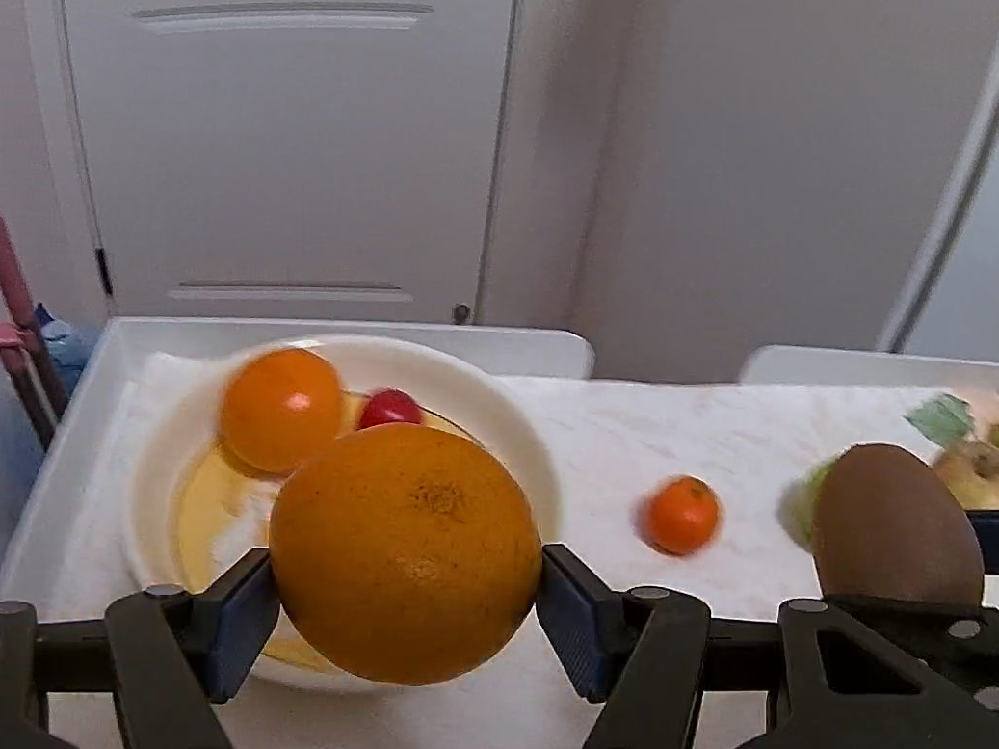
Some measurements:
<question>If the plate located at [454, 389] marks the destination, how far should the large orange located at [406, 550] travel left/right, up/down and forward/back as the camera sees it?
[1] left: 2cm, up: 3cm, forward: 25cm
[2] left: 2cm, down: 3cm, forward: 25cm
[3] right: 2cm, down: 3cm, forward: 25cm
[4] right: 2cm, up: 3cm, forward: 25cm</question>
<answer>4</answer>
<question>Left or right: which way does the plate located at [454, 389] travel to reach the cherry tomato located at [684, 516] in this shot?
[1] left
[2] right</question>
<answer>2</answer>
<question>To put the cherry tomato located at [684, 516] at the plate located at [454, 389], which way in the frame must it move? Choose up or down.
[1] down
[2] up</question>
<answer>2</answer>
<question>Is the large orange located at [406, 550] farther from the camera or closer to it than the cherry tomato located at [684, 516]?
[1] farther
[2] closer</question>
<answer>2</answer>
